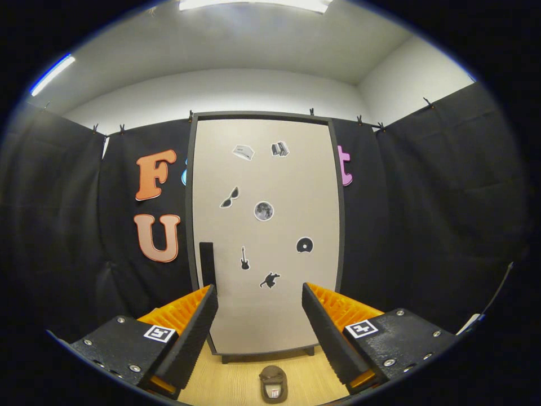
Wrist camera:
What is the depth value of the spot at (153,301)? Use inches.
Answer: approximately 32.5 inches
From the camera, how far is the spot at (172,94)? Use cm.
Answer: approximately 107.4 centimetres
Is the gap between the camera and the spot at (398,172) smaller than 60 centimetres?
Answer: no
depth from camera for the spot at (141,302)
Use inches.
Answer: approximately 31.5 inches
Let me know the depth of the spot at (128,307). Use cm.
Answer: approximately 75.0 centimetres
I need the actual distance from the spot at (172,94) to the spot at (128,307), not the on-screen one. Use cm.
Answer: approximately 184.3 centimetres
